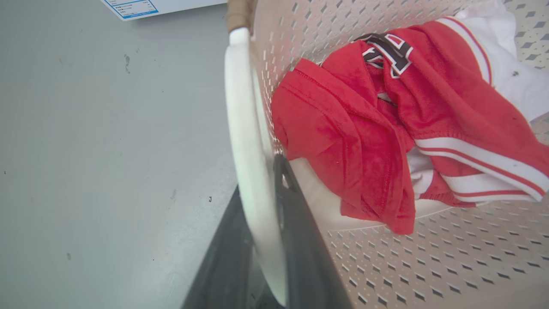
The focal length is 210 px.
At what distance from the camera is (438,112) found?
0.569 ft

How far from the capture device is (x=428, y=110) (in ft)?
0.577
